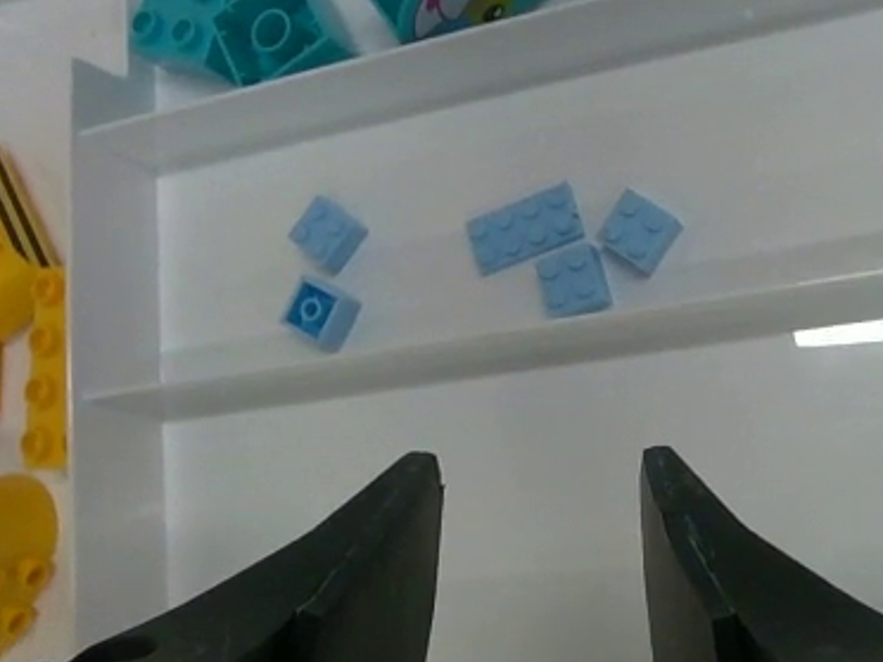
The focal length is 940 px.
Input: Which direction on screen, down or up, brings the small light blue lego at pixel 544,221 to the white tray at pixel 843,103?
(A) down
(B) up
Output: (B)
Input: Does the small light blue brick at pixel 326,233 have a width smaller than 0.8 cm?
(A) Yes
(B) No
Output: (B)
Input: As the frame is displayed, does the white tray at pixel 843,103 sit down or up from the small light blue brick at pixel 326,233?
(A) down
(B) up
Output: (B)
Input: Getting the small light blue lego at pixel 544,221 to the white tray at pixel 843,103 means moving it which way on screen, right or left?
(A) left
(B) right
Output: (B)
